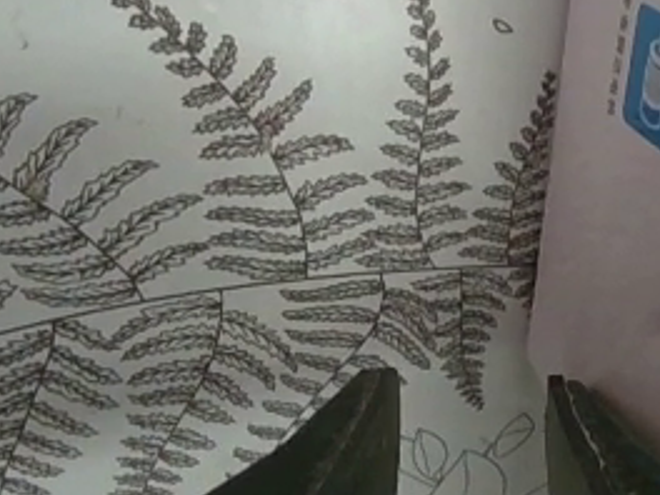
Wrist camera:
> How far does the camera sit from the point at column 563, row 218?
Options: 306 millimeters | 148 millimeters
148 millimeters
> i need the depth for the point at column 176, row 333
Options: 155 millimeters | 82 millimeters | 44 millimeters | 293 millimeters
155 millimeters
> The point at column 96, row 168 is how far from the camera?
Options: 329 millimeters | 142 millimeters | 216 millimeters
142 millimeters
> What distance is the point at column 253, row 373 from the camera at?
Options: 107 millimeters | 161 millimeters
161 millimeters
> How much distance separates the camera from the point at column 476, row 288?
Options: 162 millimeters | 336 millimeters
162 millimeters
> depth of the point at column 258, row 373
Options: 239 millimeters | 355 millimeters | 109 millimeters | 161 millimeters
161 millimeters
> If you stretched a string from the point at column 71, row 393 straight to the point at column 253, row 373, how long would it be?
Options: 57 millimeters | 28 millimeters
28 millimeters
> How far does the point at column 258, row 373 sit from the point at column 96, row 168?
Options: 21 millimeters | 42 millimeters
42 millimeters
